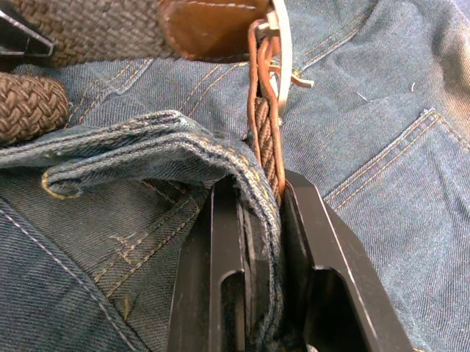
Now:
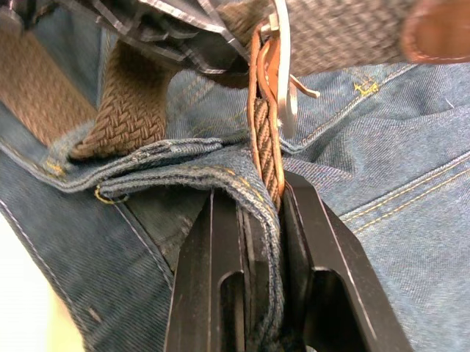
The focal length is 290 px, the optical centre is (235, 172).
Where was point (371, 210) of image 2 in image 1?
hidden
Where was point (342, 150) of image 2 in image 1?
hidden
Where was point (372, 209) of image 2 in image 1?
hidden
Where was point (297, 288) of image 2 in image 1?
on the gripper
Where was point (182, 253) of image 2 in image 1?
on the gripper
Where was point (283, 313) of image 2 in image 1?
on the gripper
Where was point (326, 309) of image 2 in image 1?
on the gripper
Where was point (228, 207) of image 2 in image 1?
on the gripper
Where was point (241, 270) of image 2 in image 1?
on the gripper
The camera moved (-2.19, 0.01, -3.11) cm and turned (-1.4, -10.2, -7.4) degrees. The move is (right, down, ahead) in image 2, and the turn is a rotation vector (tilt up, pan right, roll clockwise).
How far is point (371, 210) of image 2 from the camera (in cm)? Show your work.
Same point in image 1: hidden, so can't triangulate
Estimated depth ~ 13.0 cm
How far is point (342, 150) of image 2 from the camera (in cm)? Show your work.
Same point in image 1: hidden, so can't triangulate
Estimated depth ~ 14.5 cm
